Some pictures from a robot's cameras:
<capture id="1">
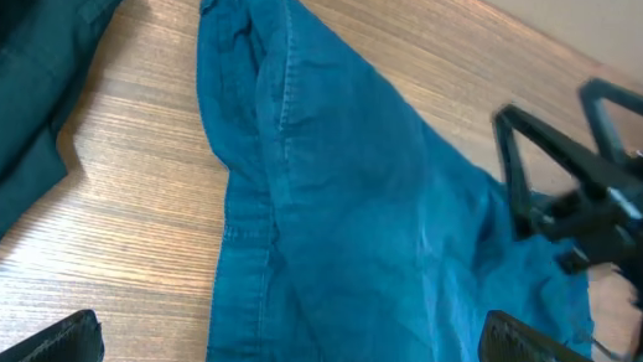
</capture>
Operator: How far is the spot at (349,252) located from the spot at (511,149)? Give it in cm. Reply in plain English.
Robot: I'd say 15.4 cm.
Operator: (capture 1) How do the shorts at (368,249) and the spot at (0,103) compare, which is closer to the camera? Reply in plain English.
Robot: Going with the spot at (0,103).
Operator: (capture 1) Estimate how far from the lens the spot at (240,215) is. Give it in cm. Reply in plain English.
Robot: I'd say 32.9 cm.
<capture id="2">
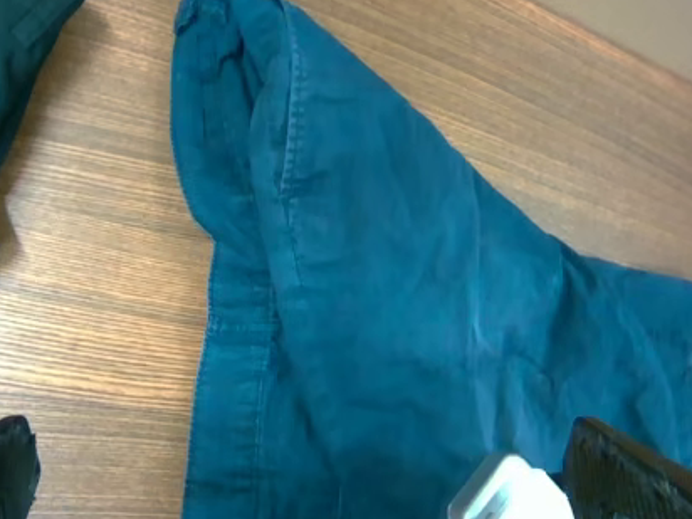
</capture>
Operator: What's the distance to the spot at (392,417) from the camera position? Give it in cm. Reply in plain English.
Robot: I'd say 34.2 cm.
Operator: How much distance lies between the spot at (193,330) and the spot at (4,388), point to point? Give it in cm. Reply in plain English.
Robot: ~10.5 cm
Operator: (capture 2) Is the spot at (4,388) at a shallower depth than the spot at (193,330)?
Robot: yes
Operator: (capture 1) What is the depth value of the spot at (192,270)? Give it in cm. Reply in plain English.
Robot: It's about 31.0 cm away.
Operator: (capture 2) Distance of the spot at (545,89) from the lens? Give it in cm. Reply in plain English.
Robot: Its depth is about 48.4 cm.
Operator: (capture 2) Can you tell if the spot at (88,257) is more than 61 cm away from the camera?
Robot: no
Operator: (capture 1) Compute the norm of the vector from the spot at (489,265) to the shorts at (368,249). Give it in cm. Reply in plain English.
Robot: Close to 14.3 cm.
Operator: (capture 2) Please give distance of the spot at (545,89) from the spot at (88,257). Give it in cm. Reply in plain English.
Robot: Roughly 39.7 cm.
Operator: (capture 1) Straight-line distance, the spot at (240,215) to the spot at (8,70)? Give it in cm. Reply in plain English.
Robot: It's about 18.6 cm.
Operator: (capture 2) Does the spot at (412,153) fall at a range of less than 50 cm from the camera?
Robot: yes
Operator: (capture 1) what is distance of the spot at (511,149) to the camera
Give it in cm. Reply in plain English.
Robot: I'd estimate 24.6 cm.
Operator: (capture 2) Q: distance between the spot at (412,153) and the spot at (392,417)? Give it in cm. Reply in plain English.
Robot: It comes to 16.9 cm.
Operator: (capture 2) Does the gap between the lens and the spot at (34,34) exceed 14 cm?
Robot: yes
